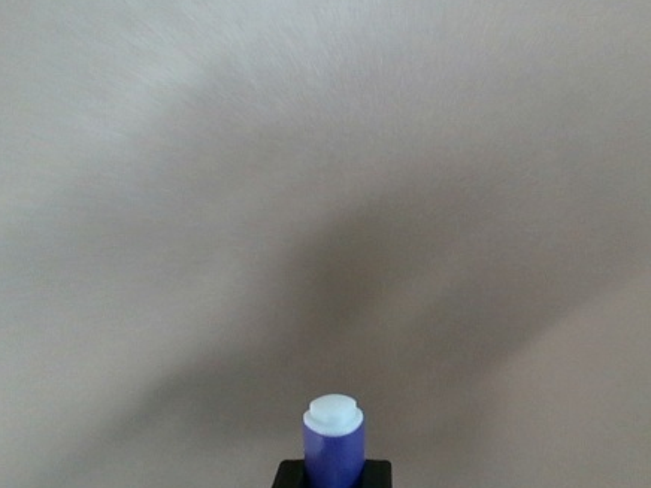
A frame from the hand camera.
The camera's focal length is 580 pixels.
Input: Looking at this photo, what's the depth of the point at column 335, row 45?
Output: 170 millimetres.
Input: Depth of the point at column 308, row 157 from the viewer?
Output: 177 millimetres.
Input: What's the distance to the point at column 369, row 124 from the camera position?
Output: 176 millimetres.
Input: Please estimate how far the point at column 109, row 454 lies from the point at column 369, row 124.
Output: 136 millimetres.
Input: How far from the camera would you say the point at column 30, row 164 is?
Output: 171 millimetres.
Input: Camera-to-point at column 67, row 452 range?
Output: 191 millimetres.
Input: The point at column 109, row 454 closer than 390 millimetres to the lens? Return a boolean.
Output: True
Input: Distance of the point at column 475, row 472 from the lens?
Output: 207 millimetres.
